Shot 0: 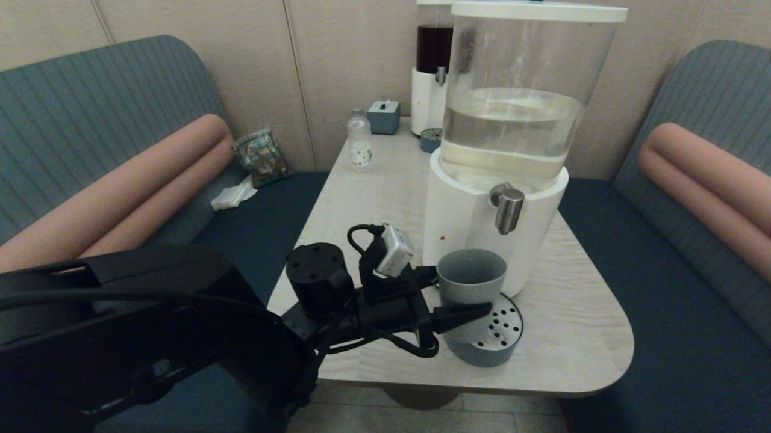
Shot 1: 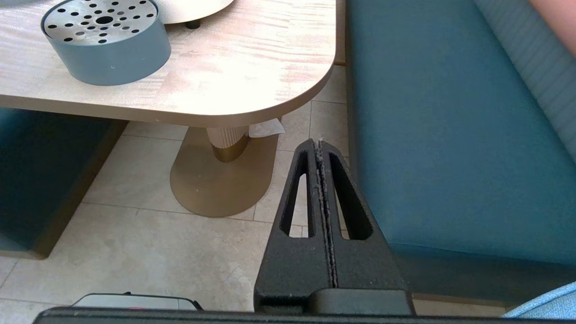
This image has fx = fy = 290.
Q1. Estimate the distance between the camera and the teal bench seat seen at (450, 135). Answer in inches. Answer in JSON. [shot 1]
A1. {"result_in": 26.4}

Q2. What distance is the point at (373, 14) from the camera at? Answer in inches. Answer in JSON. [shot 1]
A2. {"result_in": 38.9}

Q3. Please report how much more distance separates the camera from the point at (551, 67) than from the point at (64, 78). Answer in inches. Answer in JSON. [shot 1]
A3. {"result_in": 15.4}

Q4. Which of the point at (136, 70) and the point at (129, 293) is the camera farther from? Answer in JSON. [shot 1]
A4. {"result": "point at (129, 293)"}

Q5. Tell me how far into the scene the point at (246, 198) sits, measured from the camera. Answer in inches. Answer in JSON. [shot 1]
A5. {"result_in": 39.5}

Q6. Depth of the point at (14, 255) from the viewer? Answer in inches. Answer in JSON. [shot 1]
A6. {"result_in": 33.7}

